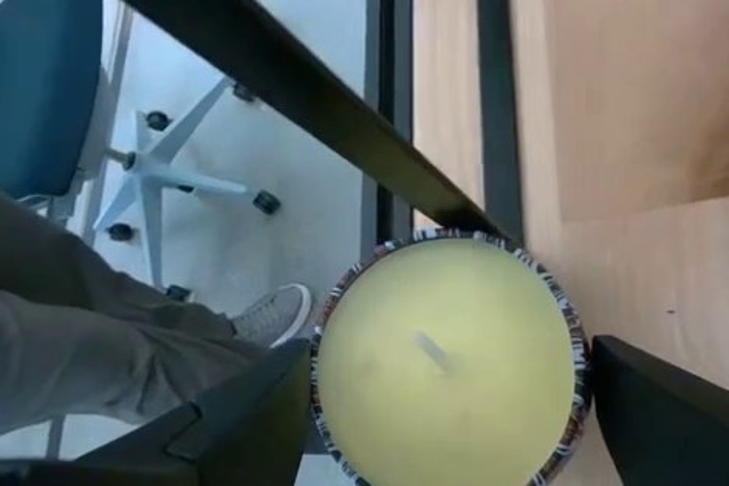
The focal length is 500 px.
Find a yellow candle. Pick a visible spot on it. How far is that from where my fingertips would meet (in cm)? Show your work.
Where the fingertips would meet: at (449, 359), depth ≈ 10.9 cm
Yellow candle: at (444, 367), depth ≈ 9.4 cm
Forward = object depth - fingertip depth = 9.4 - 10.9 = -1.5 cm
Right of the fingertips ≈ -0.2 cm
Down from the fingertips ≈ -0.1 cm
Distance = sqrt(forward^2 + right^2 + down^2) = sqrt((-1.5)^2 + (-0.2)^2 + (-0.1)^2) = 1.5 cm
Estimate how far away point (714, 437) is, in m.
0.067
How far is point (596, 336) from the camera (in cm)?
10.2
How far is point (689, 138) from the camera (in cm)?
11.1
